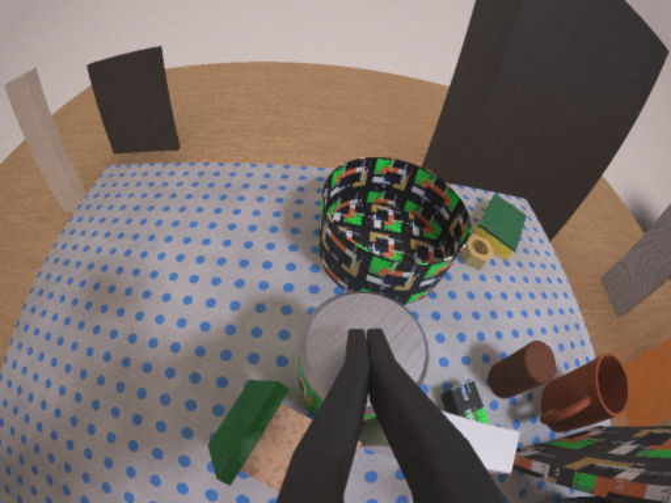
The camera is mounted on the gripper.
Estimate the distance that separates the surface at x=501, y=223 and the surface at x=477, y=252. 5.9 cm
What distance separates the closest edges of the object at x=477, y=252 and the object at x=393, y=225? 2.8 cm
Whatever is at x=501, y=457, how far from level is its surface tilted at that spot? 0°
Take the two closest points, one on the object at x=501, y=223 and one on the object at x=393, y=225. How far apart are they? 6.0 cm
